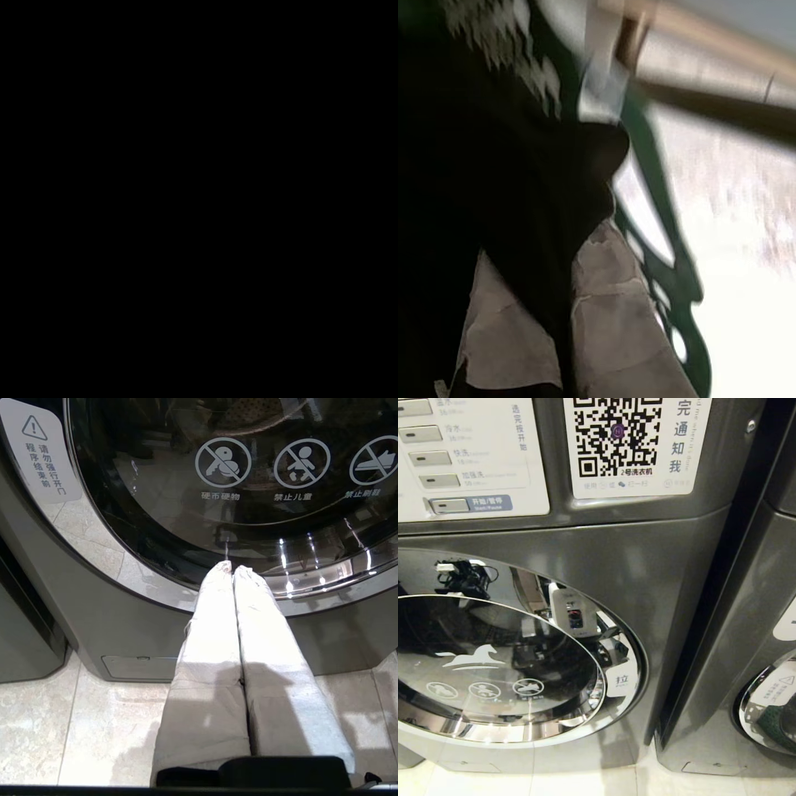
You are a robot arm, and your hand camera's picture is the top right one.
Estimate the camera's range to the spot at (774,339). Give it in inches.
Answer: about 30.3 in
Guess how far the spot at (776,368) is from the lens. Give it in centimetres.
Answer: about 78.1 cm
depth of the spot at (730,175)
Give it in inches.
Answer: about 27.2 in
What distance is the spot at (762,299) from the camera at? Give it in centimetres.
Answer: about 74.8 cm
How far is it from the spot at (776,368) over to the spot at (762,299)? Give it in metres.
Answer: about 0.100 m
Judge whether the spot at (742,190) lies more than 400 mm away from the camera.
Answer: yep
